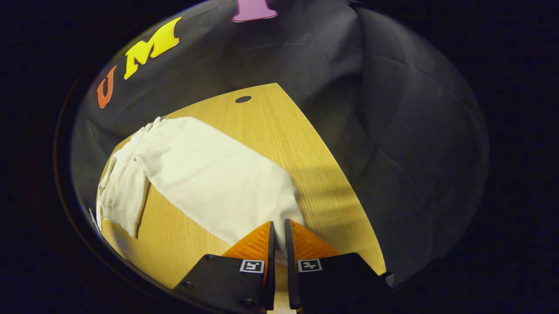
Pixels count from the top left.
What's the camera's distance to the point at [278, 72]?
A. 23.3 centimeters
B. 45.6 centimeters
B
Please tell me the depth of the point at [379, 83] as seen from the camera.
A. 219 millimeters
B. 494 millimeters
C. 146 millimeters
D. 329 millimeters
D
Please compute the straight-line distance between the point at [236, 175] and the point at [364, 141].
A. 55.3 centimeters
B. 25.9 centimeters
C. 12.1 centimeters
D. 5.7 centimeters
A
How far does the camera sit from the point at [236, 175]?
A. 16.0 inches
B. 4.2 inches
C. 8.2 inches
C
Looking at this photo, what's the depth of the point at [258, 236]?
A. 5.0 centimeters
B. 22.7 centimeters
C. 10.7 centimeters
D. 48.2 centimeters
C
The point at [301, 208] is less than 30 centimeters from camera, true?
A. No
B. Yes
B
